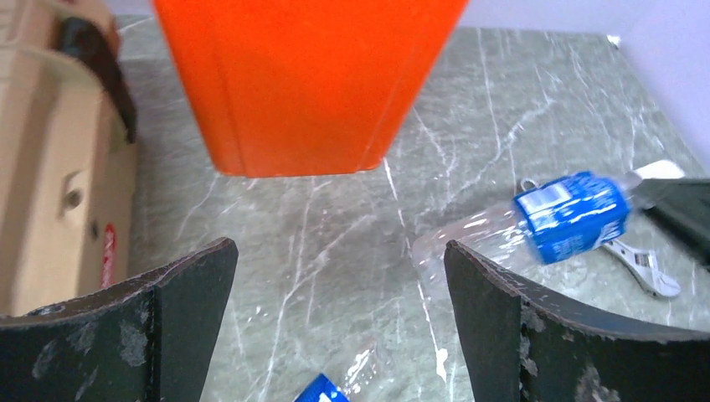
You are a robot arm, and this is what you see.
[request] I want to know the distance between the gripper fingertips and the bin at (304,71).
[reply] 8.7 inches
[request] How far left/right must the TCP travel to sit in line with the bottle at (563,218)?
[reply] 6.7 inches to the right
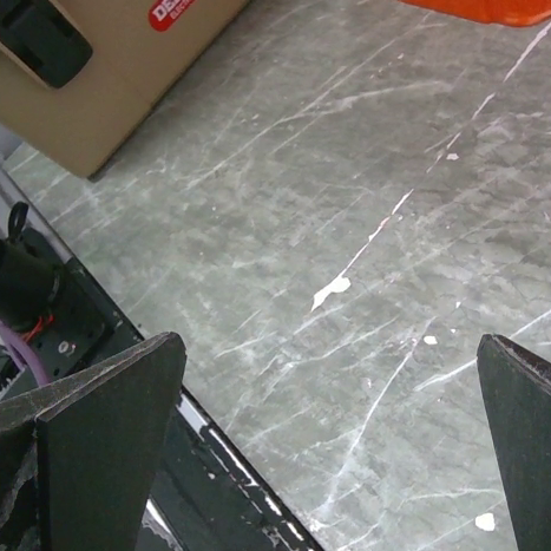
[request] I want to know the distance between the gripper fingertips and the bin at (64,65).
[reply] 16.8 inches
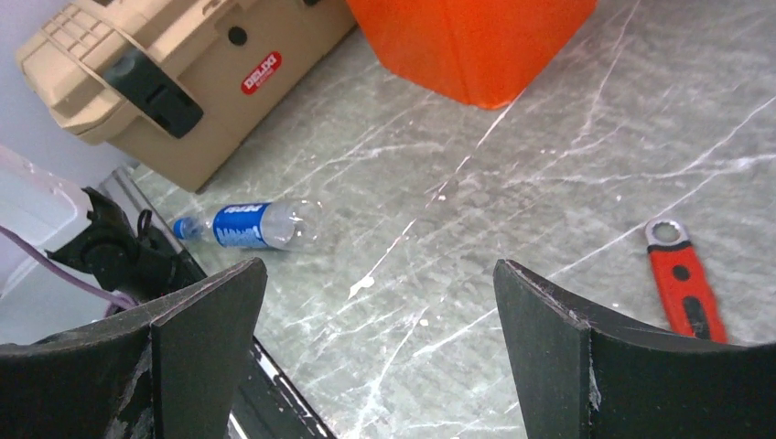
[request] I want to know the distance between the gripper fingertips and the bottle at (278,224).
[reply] 12.6 inches
